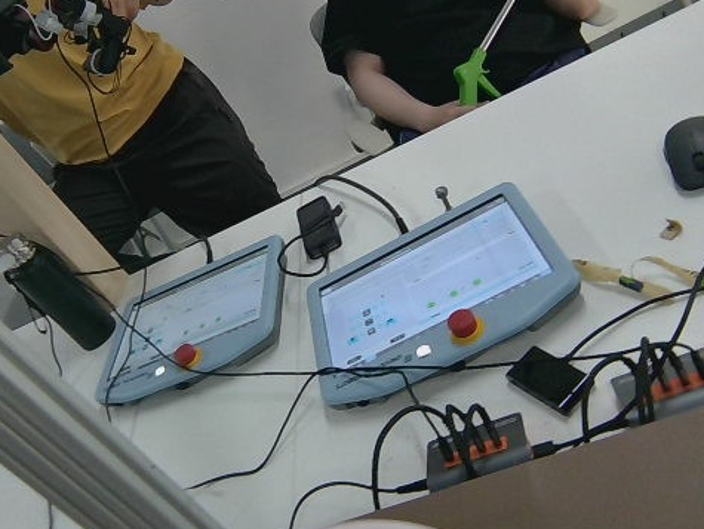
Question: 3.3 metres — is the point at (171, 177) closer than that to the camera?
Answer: Yes

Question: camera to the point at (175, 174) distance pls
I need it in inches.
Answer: 57.2

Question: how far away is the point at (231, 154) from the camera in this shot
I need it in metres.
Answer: 1.469

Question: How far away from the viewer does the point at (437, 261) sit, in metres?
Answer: 0.818

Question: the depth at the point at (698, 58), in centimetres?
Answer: 90.3

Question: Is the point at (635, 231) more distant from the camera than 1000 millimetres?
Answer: No

